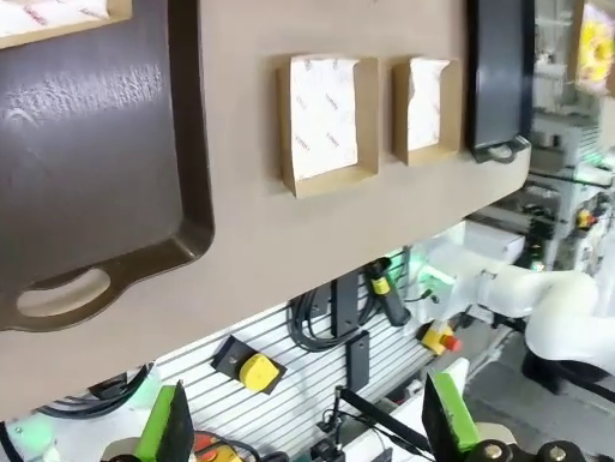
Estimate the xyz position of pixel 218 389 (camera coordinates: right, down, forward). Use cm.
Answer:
(-14.5, 25.7, 66.5)

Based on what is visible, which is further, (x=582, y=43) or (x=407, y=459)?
(x=407, y=459)

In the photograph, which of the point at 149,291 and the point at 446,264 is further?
the point at 446,264

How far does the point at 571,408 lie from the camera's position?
3.175 m

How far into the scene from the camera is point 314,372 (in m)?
0.840

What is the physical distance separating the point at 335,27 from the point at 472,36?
0.305 metres

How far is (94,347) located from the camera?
35.9 centimetres

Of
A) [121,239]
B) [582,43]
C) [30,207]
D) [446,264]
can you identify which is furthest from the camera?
[446,264]

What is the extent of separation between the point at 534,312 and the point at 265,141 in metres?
0.696

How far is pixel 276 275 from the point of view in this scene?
1.611 feet

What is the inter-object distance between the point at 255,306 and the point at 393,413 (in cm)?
71.4

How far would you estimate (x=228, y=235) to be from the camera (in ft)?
1.414

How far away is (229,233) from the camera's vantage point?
431 mm

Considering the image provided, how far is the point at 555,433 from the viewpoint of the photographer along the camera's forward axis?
3055 millimetres

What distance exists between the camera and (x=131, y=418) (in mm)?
518

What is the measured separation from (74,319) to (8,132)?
6.07 inches

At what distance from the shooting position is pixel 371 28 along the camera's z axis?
485mm

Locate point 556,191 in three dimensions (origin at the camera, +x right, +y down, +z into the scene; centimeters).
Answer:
(144.4, -24.3, 222.8)

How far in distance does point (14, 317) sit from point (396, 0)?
1.795 feet

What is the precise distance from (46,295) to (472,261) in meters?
0.866

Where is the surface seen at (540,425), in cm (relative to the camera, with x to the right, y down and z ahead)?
(205.8, 169.4, 317.5)

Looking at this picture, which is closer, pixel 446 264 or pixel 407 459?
pixel 446 264

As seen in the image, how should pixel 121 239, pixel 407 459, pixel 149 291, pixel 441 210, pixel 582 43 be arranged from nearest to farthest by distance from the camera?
pixel 121 239
pixel 149 291
pixel 582 43
pixel 441 210
pixel 407 459
